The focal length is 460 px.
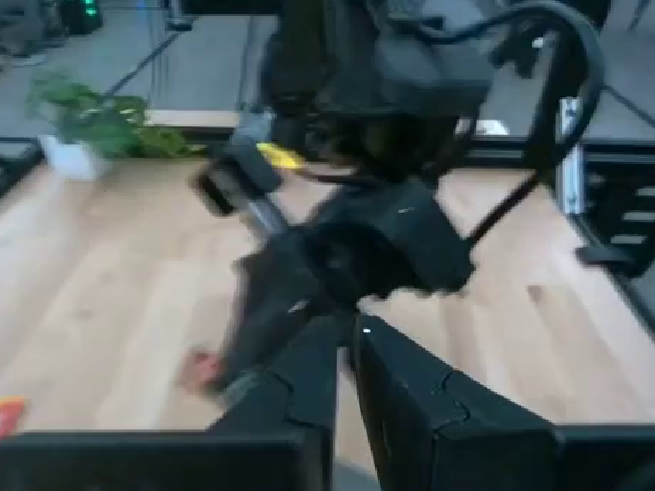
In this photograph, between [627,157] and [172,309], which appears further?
[627,157]

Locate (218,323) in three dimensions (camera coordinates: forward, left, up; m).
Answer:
(0.417, 0.102, -0.072)

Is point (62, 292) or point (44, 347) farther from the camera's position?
point (62, 292)

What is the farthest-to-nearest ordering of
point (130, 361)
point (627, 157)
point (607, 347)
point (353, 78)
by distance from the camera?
point (627, 157) → point (607, 347) → point (130, 361) → point (353, 78)

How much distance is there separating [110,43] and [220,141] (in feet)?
13.98

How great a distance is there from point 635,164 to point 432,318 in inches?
17.56

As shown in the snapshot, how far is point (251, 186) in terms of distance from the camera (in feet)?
0.80

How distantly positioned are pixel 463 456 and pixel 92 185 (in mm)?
645

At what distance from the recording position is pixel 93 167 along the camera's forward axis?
587mm

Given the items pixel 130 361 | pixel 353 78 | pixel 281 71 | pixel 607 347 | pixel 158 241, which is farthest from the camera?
pixel 281 71

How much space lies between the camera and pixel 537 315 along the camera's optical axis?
44.5 centimetres

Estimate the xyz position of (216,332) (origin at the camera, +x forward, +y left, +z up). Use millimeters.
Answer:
(409, 101, -79)

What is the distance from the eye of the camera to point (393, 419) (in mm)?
77

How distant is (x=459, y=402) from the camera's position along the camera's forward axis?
0.07 metres

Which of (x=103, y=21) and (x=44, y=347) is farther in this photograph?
(x=103, y=21)

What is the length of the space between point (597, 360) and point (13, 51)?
4739mm

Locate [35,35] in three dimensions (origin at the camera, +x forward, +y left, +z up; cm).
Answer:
(402.4, 269.3, 193.9)

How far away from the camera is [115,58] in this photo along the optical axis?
12.219ft

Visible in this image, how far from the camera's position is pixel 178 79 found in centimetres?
324.4

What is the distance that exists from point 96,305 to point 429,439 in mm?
436

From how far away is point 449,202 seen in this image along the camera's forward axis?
1.967 ft

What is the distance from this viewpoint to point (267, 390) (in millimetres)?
68

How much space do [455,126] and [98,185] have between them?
19.94 inches
